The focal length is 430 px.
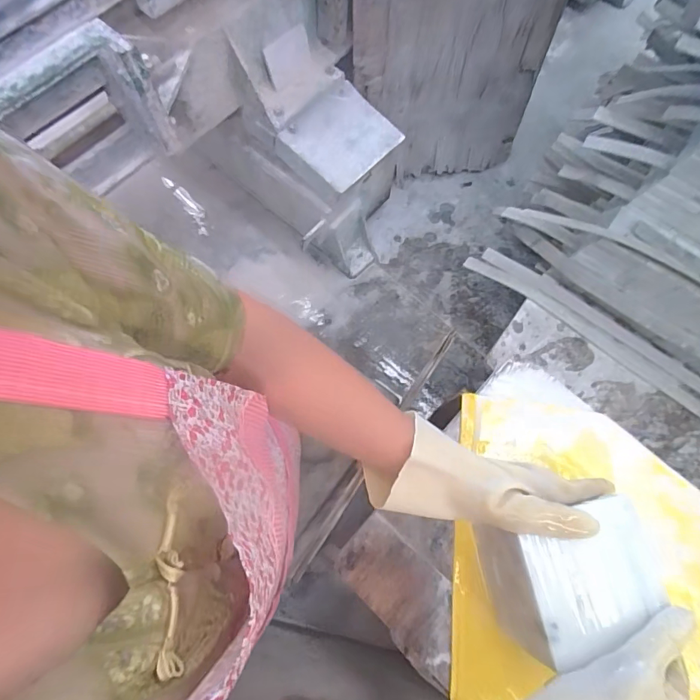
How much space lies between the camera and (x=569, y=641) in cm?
31.2

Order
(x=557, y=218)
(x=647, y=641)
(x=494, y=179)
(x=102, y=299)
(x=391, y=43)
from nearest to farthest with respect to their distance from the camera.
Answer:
(x=102, y=299), (x=647, y=641), (x=557, y=218), (x=391, y=43), (x=494, y=179)

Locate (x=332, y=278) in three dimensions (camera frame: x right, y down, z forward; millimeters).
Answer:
(-57, -236, 1434)

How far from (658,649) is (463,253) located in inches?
51.38

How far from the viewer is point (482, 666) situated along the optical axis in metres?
0.392

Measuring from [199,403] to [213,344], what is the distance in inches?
2.32

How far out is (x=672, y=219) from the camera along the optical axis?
92.5 cm

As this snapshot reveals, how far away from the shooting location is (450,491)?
0.337 meters

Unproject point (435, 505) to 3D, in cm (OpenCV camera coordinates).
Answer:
(6.6, 12.1, 34.0)

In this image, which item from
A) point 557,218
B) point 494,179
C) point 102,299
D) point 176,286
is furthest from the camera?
point 494,179

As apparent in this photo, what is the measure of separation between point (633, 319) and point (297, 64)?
1.056m

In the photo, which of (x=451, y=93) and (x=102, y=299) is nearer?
(x=102, y=299)

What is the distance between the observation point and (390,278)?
141.9cm

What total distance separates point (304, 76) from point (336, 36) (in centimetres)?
14.6

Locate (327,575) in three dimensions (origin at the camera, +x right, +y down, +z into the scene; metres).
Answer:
(-0.055, 0.554, 1.075)

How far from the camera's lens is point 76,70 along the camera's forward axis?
0.715 meters

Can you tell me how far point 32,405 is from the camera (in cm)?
14.4

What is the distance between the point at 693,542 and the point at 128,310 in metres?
0.541

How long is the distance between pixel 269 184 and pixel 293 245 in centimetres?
21.6

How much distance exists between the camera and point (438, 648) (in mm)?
391

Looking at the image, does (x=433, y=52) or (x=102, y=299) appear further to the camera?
(x=433, y=52)

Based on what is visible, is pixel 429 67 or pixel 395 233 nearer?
pixel 429 67

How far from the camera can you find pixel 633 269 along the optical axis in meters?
0.983
